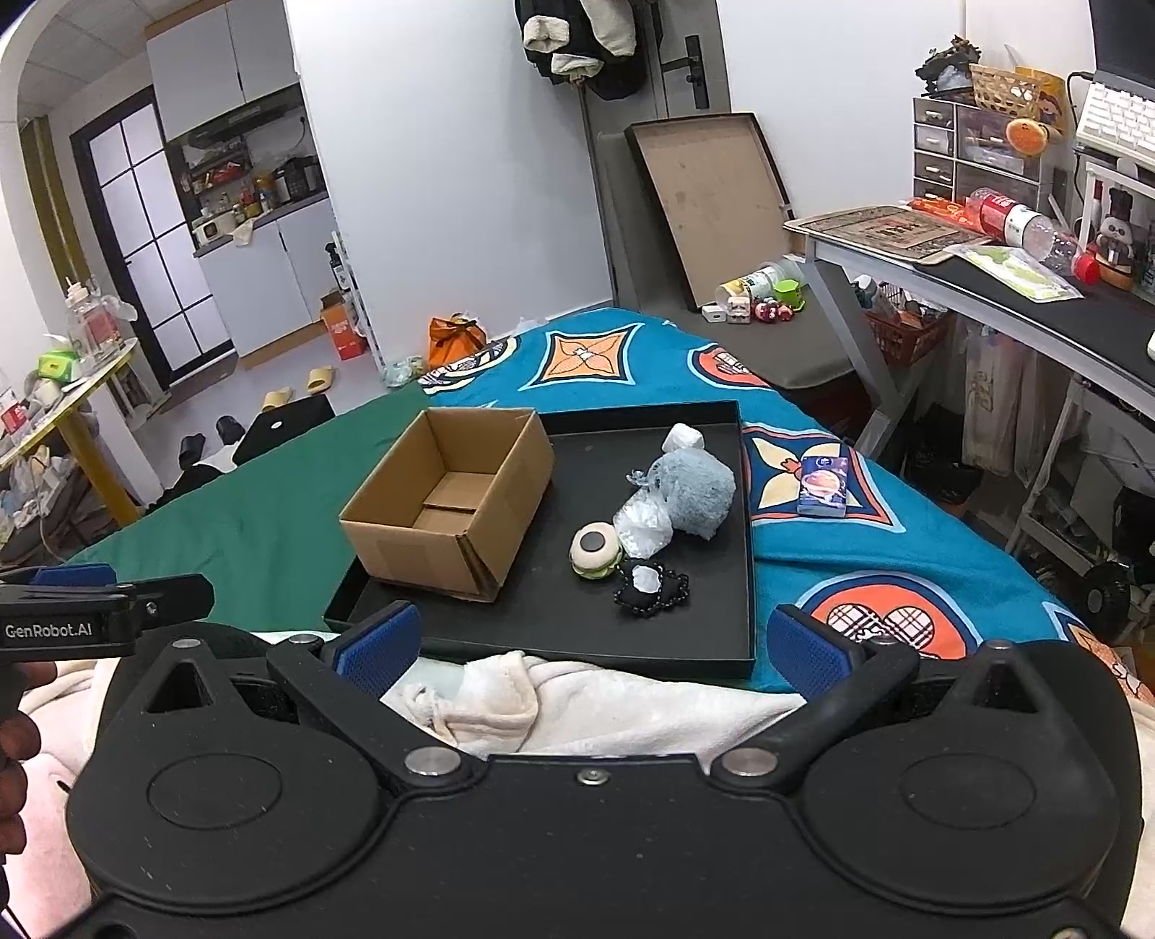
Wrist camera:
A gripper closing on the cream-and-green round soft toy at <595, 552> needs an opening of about 0.05 metres.
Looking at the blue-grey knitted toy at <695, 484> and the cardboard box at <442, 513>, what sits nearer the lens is the blue-grey knitted toy.
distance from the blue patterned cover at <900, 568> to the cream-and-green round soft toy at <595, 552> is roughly 0.29 metres
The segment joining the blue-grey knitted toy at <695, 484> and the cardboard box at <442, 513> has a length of 0.30 metres.
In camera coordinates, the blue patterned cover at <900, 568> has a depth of 0.44 metres.
